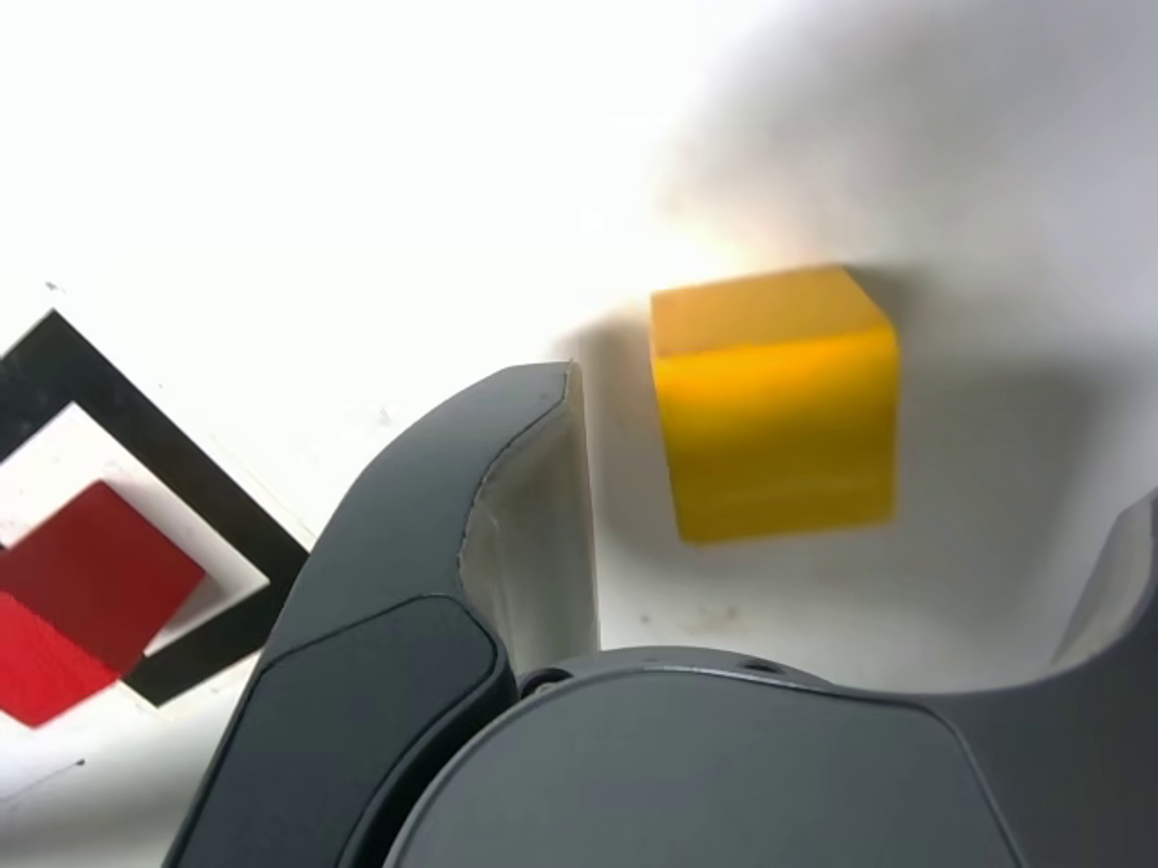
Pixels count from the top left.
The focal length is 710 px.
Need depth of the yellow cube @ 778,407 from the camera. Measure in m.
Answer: Approximately 0.123 metres.
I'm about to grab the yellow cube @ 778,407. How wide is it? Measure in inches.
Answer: Approximately 1.6 inches.
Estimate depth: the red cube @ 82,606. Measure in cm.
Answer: Approximately 17.3 centimetres.
